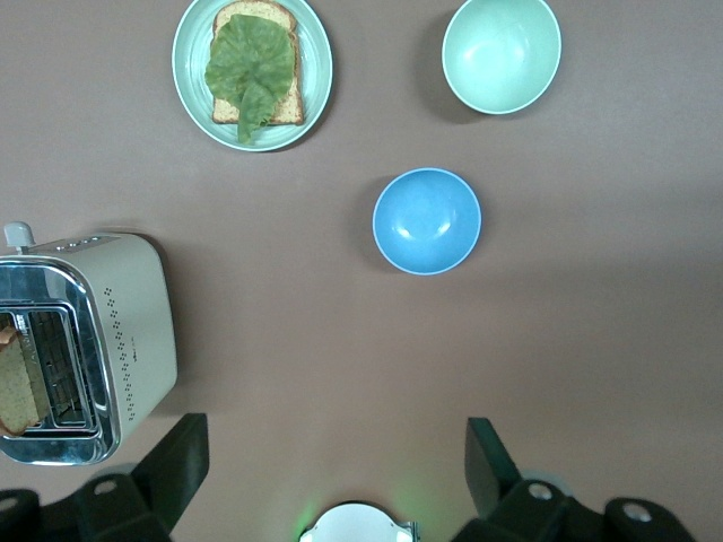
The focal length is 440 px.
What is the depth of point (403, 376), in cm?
65.9
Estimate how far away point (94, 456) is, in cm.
50.8
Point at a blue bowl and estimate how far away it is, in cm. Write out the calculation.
Pixel: (427, 213)
Edge pixels: (373, 221), (481, 221)
Span in pixels = 481 - 373 = 108 px
Real span ≈ 13.6 cm
Distance from the camera = focal length * real span / span in pixels = 440 * 13.6 / 108 = 55.4 cm
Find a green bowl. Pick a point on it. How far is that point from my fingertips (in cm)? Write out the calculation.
Where the fingertips would meet: pixel (337, 441), depth ≈ 16.4 cm
Green bowl: pixel (503, 44), depth ≈ 53.3 cm
Forward = object depth - fingertip depth = 53.3 - 16.4 = 36.9 cm
Right of the fingertips ≈ 18.0 cm
Down from the fingertips ≈ -34.6 cm
Straight-line distance = sqrt(forward^2 + right^2 + down^2) = sqrt(36.9^2 + 18.0^2 + (-34.6)^2) = 53.7 cm
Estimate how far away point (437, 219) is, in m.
0.586
